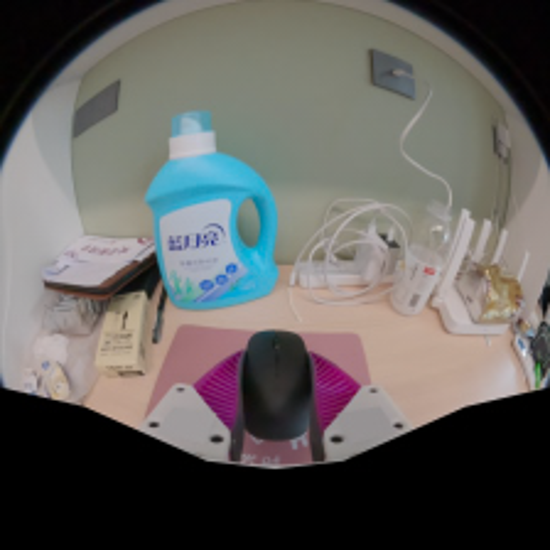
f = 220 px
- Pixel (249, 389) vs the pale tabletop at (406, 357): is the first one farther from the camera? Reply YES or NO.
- NO
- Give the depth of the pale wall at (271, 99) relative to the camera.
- 0.247 m
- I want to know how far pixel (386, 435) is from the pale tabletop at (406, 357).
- 0.239 m
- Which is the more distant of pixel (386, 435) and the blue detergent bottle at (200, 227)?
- the blue detergent bottle at (200, 227)
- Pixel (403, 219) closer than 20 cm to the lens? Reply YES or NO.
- NO
